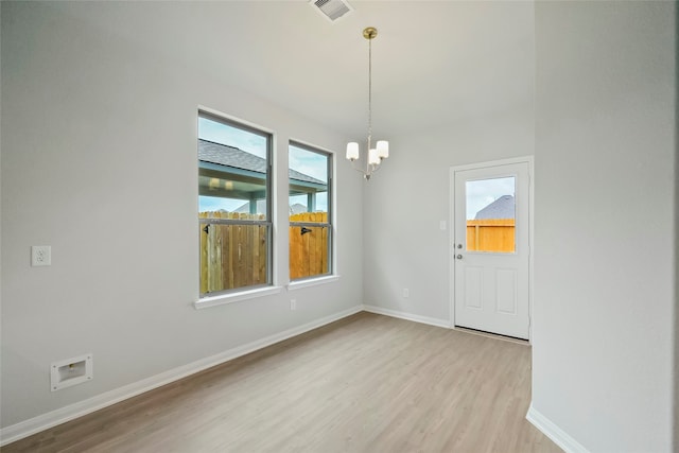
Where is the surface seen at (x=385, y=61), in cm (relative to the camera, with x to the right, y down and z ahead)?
(39, -141, 246)

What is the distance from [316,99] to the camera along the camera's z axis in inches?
126

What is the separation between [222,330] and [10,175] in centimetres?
190

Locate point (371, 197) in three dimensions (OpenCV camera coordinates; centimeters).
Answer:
(51, -46, 459)

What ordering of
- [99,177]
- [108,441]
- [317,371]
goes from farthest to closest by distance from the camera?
[317,371] → [99,177] → [108,441]

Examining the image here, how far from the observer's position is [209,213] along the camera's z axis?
9.38 ft

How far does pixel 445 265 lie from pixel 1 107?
4.25 metres

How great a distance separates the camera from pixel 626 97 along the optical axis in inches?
56.1

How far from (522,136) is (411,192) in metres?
1.48

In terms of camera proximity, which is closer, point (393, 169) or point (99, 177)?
point (99, 177)

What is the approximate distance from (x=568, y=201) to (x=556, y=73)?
0.81m

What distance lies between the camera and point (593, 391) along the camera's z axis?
5.12 ft

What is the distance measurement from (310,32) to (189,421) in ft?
9.32

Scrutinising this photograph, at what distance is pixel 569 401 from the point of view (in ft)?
5.58

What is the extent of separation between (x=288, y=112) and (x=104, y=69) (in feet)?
5.80

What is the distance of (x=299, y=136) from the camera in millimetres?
3641

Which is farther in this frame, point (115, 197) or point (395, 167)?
point (395, 167)

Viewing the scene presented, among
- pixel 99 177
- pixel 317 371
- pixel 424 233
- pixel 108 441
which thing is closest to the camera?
pixel 108 441

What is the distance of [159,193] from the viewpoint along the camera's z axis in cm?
241

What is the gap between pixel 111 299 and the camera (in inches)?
84.3

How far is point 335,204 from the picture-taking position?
4211mm

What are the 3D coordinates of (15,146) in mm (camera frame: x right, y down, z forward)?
(-1977, -485, 1764)

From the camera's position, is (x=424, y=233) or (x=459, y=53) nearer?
(x=459, y=53)
